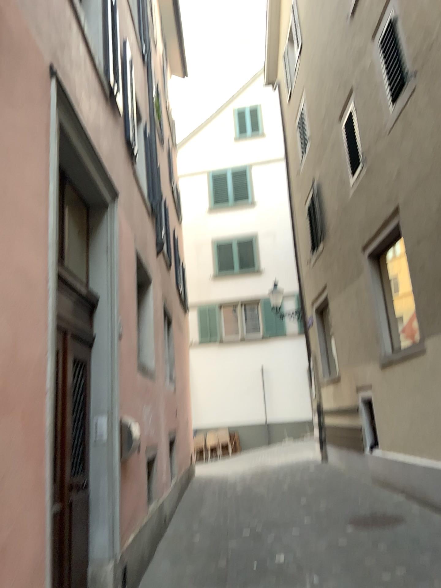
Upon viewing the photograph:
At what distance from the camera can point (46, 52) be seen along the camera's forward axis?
9.28ft

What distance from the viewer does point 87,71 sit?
3822 mm

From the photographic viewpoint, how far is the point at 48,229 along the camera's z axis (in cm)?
262

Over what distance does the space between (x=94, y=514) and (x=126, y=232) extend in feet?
8.52

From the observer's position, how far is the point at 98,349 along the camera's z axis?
3928mm

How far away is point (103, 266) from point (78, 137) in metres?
1.19

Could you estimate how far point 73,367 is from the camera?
3543 mm

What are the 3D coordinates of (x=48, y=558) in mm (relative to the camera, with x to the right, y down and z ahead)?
(-807, 1239, 2297)

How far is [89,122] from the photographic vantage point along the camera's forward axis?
12.2 ft

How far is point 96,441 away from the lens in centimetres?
366

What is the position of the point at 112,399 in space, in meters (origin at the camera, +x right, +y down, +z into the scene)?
(-0.86, 0.85, 3.92)

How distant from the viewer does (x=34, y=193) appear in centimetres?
249

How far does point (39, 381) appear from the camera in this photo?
233 cm

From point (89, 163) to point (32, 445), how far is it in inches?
88.6

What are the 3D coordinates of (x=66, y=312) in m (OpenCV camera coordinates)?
(-1.04, 0.13, 3.32)
